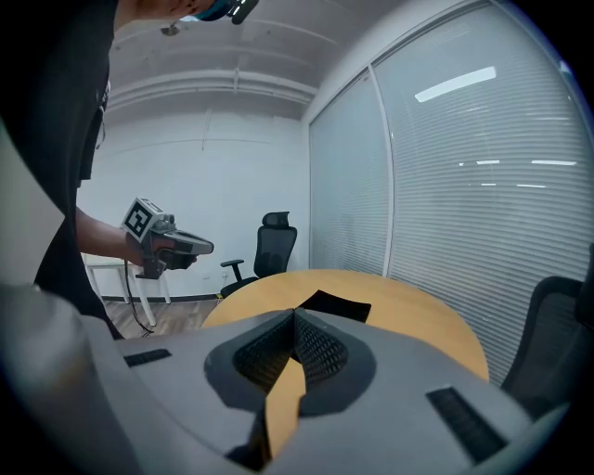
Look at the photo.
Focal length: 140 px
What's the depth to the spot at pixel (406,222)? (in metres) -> It's about 0.689 metres away.
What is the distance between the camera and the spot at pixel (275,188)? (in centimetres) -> Somewhere near 174.1 centimetres.
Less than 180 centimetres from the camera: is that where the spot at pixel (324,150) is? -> Yes.
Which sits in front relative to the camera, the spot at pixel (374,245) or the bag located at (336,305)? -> The bag located at (336,305), it seems.
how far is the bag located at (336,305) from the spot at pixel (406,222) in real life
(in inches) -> I get 24.5 inches.
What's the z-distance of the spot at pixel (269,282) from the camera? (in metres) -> About 0.745 metres.
